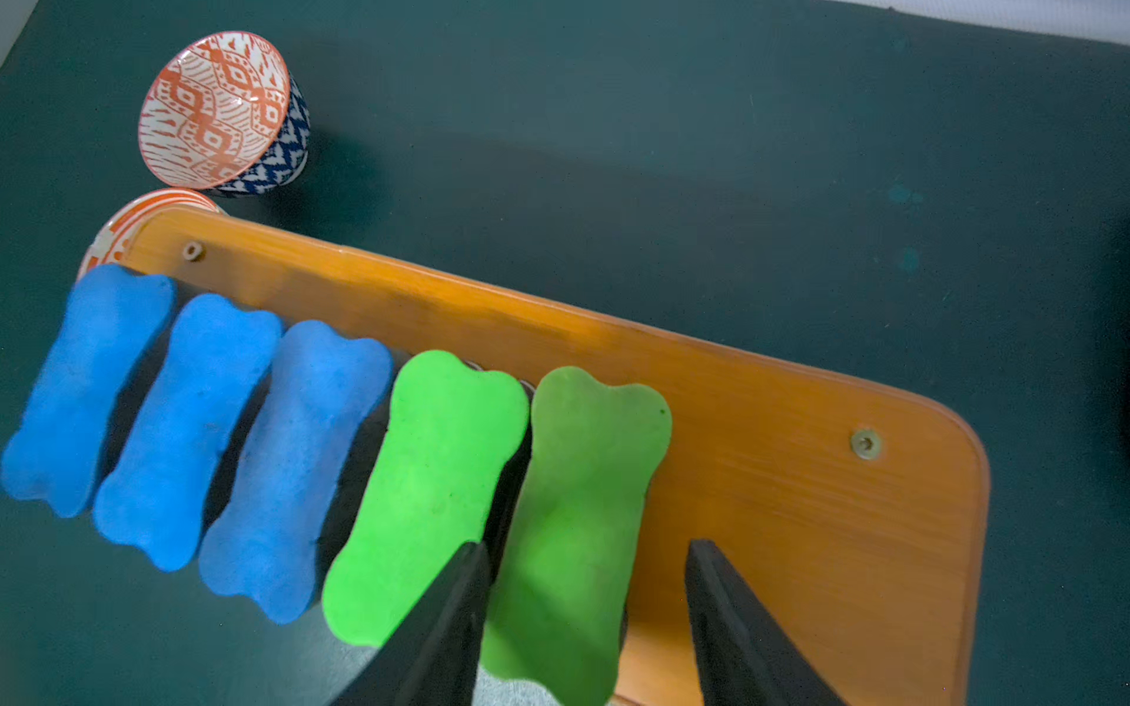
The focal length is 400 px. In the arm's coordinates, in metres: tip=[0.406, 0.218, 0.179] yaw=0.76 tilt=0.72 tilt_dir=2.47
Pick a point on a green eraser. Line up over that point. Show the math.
Green eraser: pixel (602, 430)
Where the gripper would land: (590, 576)
Offset right in the image ≈ 0.003 m
Offset up in the image ≈ 0.032 m
Image right, in the arm's axes = (cos(yaw), sin(yaw)) = (cos(0.76), sin(0.76)) = (0.725, 0.689)
Image up, in the arm's axes = (-sin(yaw), cos(yaw)) = (-0.689, 0.725)
Move = offset right × image right + offset up × image up = 0.003 × (0.725, 0.689) + 0.032 × (-0.689, 0.725) = (-0.020, 0.025) m
Goal = tip + move = (0.406, 0.218) + (-0.020, 0.025) = (0.386, 0.243) m
Distance to move = √((-0.020)² + 0.025²) = 0.032 m
Lined up before moving (within 0.02 m)? 0.032 ≥ 0.02, so no
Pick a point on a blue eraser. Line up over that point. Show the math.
Blue eraser: pixel (150, 496)
Where the gripper would land: (590, 576)
Offset right in the image ≈ -0.126 m
Offset up in the image ≈ 0.014 m
Image right, in the arm's axes = (cos(yaw), sin(yaw)) = (cos(0.76), sin(0.76)) = (0.725, 0.689)
Image up, in the arm's axes = (-sin(yaw), cos(yaw)) = (-0.689, 0.725)
Move = offset right × image right + offset up × image up = -0.126 × (0.725, 0.689) + 0.014 × (-0.689, 0.725) = (-0.101, -0.077) m
Goal = tip + move = (0.406, 0.218) + (-0.101, -0.077) = (0.305, 0.141) m
Distance to move = √((-0.101)² + (-0.077)²) = 0.127 m
Lined up before moving (within 0.02 m)? 0.127 ≥ 0.02, so no
